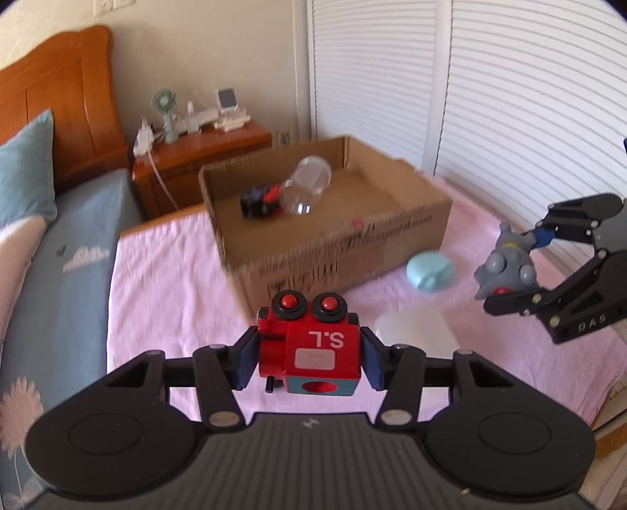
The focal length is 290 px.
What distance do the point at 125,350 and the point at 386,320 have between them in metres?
0.26

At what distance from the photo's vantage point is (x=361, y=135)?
1011mm

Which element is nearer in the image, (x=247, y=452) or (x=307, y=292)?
(x=247, y=452)

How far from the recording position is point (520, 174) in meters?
0.47

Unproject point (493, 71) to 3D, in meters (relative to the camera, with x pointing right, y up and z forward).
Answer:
(0.383, 0.400, 0.418)

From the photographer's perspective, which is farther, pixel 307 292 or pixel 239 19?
pixel 239 19

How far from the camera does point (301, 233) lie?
355mm

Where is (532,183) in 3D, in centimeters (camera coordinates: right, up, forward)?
(45.8, 16.6, 45.4)

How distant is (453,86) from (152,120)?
108.0cm

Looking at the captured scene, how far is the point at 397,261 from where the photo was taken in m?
0.31

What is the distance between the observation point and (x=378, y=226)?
0.26 meters

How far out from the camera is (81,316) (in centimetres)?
38.7

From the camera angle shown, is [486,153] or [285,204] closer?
[285,204]

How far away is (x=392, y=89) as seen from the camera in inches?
29.80

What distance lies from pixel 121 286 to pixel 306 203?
26.5 cm

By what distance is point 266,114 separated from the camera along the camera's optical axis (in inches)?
47.93

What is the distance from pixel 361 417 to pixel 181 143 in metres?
1.05

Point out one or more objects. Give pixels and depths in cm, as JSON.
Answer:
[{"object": "light blue oval case", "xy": [430, 268], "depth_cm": 29.6}, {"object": "open cardboard box", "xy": [353, 243], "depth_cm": 26.3}, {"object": "red toy train block", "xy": [314, 345], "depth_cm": 12.8}, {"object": "wooden nightstand", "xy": [204, 156], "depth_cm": 83.4}]
